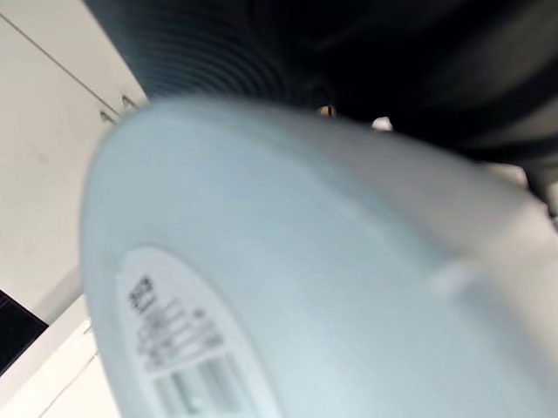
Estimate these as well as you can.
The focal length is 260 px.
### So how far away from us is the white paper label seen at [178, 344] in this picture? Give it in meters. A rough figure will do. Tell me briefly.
Roughly 0.06 m.

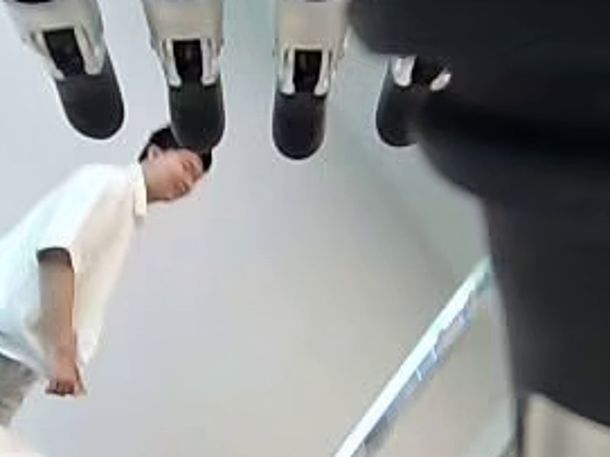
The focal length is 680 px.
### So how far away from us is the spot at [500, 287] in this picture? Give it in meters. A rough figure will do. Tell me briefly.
Roughly 0.07 m.

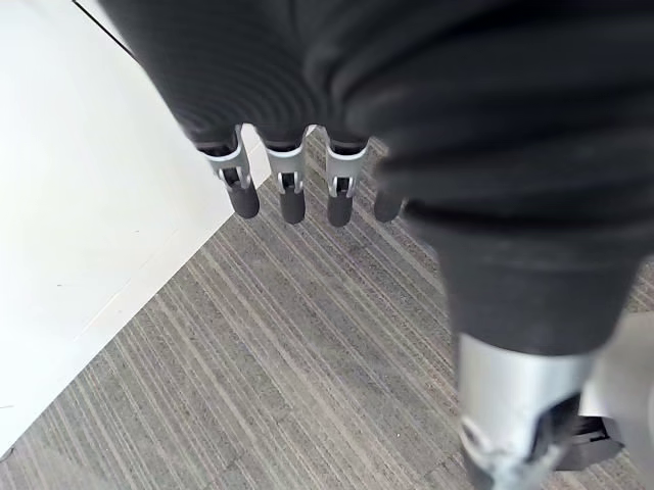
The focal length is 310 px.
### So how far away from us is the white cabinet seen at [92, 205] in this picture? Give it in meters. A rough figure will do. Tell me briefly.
Roughly 0.49 m.

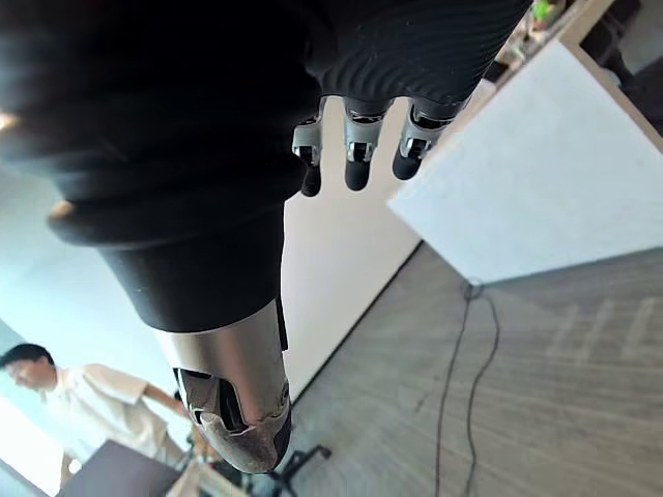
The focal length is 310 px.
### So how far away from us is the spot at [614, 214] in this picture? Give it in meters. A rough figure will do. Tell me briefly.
Roughly 0.94 m.

